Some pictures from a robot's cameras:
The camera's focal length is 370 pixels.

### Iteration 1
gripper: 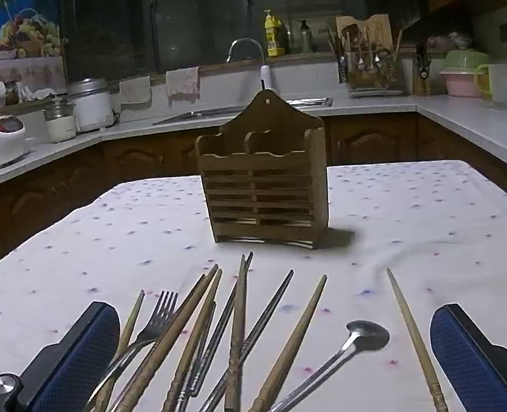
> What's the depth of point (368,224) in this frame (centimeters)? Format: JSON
{"value_cm": 46}

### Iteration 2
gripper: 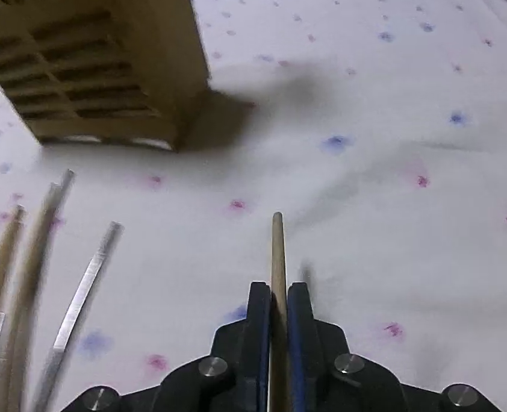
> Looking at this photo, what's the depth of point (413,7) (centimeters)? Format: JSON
{"value_cm": 28}
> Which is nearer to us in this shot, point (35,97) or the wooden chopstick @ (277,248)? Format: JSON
{"value": "wooden chopstick @ (277,248)"}
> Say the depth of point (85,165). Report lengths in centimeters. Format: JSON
{"value_cm": 23}
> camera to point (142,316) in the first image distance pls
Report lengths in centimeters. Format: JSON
{"value_cm": 34}
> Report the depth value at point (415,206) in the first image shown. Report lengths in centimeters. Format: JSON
{"value_cm": 50}
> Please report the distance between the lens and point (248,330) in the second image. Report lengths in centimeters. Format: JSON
{"value_cm": 9}
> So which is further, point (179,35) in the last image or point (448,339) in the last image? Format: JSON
{"value": "point (179,35) in the last image"}
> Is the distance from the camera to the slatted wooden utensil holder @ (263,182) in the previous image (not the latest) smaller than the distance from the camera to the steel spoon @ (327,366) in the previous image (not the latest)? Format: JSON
{"value": false}
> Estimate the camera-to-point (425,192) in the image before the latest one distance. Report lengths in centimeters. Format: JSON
{"value_cm": 54}
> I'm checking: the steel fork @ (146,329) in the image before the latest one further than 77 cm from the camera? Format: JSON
{"value": false}
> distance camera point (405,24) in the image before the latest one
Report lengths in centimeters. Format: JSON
{"value_cm": 178}
